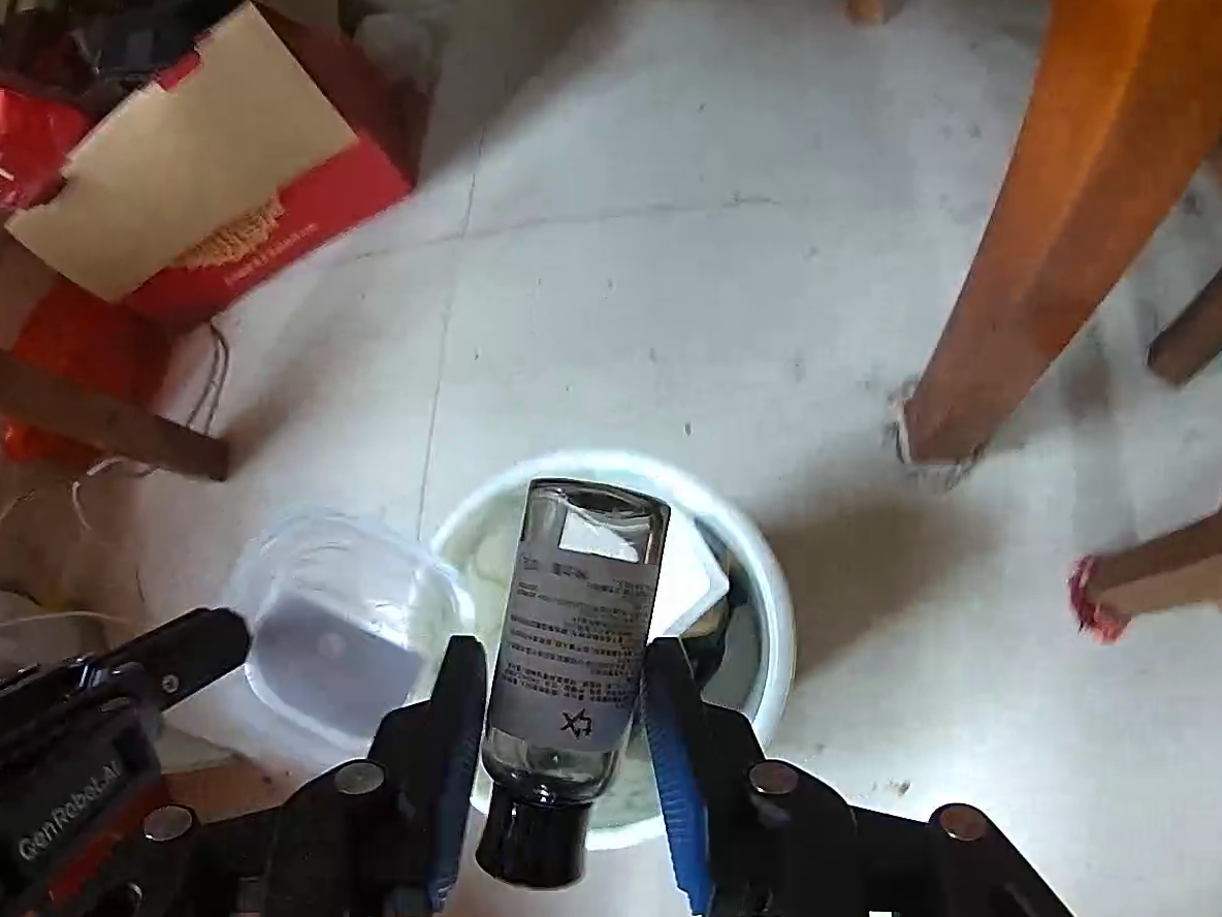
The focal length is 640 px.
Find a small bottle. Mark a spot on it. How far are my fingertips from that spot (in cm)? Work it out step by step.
Where the fingertips would meet: pixel (560, 678), depth ≈ 12.9 cm
Small bottle: pixel (593, 543), depth ≈ 10.9 cm
Ahead = object depth - fingertip depth = 10.9 - 12.9 = -2.0 cm
Right of the fingertips ≈ 0.6 cm
Down from the fingertips ≈ -3.0 cm
Distance = √(ahead² + right² + down²) = √((-2.0)² + 0.6² + (-3.0)²) = 3.7 cm
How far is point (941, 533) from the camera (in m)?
0.385
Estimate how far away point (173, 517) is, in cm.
60.5
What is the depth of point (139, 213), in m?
0.460
